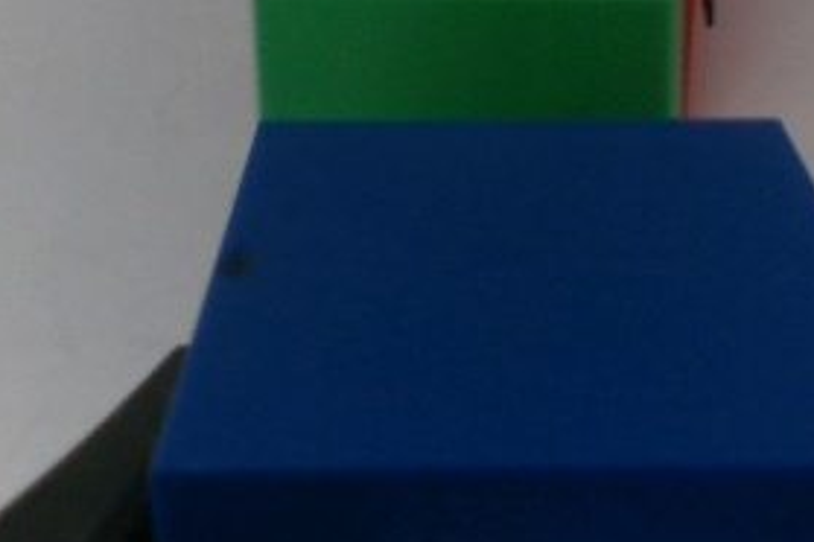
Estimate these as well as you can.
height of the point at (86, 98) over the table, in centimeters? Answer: 0.0 centimeters
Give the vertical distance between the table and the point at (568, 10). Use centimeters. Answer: 8.8 centimeters
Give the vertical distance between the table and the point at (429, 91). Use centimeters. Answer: 9.0 centimeters
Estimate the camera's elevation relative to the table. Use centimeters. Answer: 23.6 centimeters
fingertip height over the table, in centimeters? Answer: 13.0 centimeters
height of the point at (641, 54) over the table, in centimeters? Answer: 8.5 centimeters
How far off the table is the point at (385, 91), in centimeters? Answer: 9.0 centimeters
